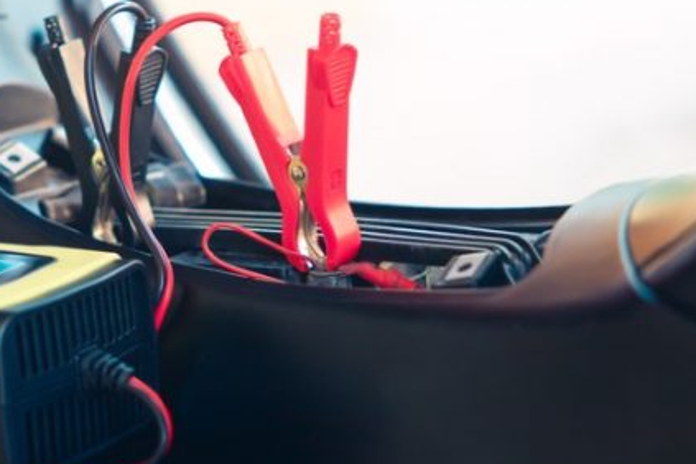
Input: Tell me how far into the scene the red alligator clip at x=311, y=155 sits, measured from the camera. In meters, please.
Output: approximately 0.941 meters
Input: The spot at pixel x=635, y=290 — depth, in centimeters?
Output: approximately 86.4 centimeters
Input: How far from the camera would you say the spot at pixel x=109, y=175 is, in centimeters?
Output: approximately 97.0 centimeters
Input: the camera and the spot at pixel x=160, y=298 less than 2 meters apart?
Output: yes
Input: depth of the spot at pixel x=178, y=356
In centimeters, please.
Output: approximately 93.3 centimeters
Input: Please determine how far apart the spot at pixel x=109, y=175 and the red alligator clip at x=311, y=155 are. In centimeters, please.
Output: approximately 7.0 centimeters
